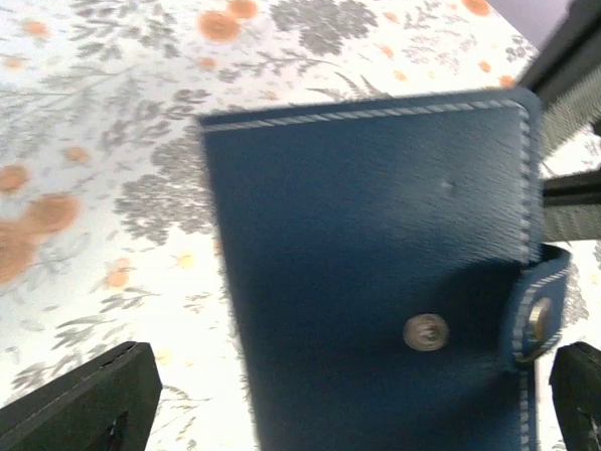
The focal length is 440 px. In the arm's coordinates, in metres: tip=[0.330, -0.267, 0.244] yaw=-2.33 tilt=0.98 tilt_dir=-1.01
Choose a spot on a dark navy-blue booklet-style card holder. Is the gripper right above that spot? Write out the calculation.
Dark navy-blue booklet-style card holder: at (377, 194)
Going straight down, the gripper lands at: (348, 370)
Gap right in the image ≈ -0.002 m
Gap up in the image ≈ 0.031 m
Image right, in the arm's axes = (cos(yaw), sin(yaw)) = (cos(-2.33), sin(-2.33)) = (-0.688, -0.725)
Image up, in the arm's axes = (-sin(yaw), cos(yaw)) = (0.725, -0.688)
Move = gap right · image right + gap up · image up = -0.002 · (-0.688, -0.725) + 0.031 · (0.725, -0.688) = (0.024, -0.020) m
Goal = tip + move = (0.330, -0.267) + (0.024, -0.020) = (0.354, -0.287) m
Distance to move = √(0.024² + (-0.020)²) = 0.031 m
Lined up (within 0.02 m)? 0.031 ≥ 0.02, so no
